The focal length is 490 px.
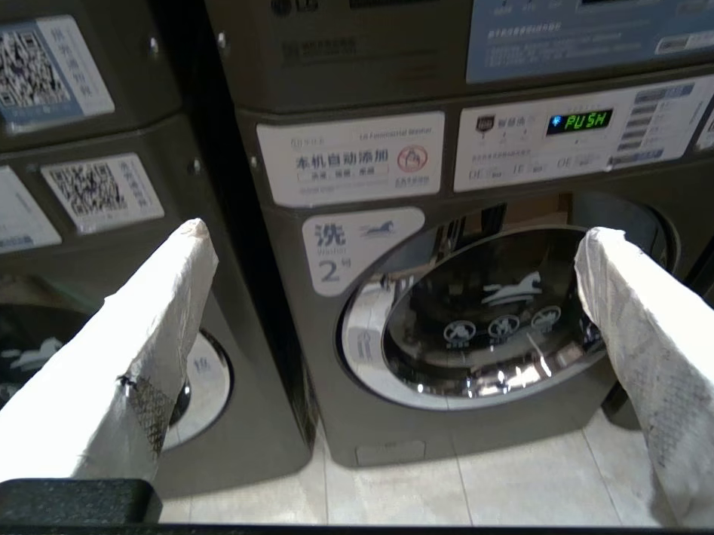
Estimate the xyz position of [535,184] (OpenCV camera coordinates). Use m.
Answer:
(0.215, -0.101, 0.592)

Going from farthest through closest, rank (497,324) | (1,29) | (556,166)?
(497,324) → (556,166) → (1,29)

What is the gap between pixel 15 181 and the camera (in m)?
0.493

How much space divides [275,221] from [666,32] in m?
0.457

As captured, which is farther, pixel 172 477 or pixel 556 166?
pixel 172 477

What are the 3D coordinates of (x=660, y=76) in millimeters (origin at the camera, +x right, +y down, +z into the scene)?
(313, -198, 503)

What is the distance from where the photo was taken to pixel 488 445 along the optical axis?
1.215 meters

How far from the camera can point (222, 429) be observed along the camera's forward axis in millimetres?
995

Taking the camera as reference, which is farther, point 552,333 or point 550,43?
point 552,333

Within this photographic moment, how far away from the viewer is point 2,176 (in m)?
0.486

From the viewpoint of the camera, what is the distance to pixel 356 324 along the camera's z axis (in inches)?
30.75

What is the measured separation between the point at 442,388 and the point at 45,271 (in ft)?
2.286

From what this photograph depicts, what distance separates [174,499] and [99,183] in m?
0.995

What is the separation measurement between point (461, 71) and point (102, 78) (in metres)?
0.337

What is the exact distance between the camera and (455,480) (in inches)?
47.88

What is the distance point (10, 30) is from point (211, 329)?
46.6 centimetres

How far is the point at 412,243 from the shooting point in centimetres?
65.0

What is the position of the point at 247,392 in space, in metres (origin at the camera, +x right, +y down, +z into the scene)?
(-0.211, 0.240, 0.918)

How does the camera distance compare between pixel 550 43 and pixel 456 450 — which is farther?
pixel 456 450

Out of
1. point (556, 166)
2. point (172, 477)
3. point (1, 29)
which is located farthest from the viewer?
point (172, 477)

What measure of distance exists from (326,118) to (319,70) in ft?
0.170

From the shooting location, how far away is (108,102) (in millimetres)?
457

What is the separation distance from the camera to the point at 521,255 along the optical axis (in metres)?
0.712
